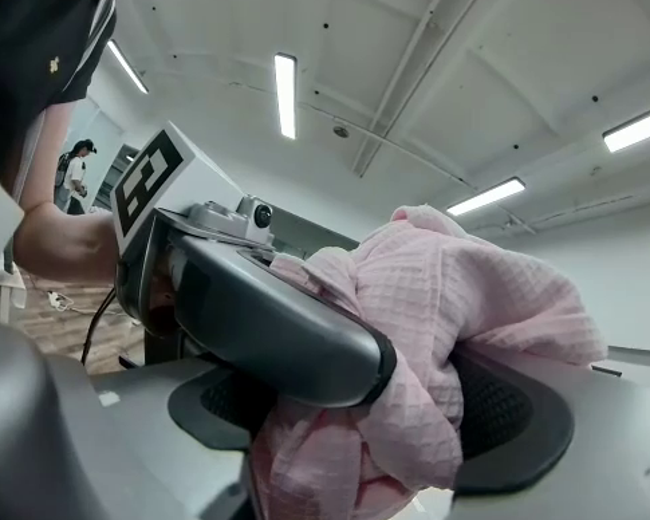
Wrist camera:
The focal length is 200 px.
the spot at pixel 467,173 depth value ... 7.7 feet.
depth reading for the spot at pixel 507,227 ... 7.3 feet.
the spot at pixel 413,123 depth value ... 6.7 feet.
